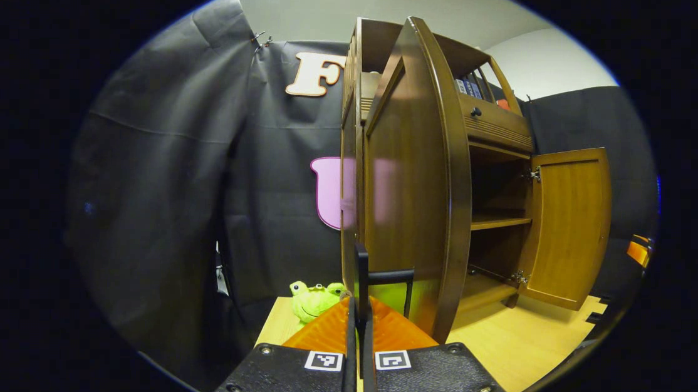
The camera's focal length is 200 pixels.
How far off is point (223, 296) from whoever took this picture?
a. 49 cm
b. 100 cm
a. 49 cm

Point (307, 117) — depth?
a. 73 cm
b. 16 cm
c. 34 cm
a. 73 cm

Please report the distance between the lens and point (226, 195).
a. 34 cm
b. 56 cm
b. 56 cm

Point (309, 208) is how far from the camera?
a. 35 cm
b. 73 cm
b. 73 cm

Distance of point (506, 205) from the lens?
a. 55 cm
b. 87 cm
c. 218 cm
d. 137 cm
a. 55 cm

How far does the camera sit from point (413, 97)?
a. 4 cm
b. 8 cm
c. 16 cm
c. 16 cm

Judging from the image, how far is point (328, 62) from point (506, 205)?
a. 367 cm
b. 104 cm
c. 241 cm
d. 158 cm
b. 104 cm

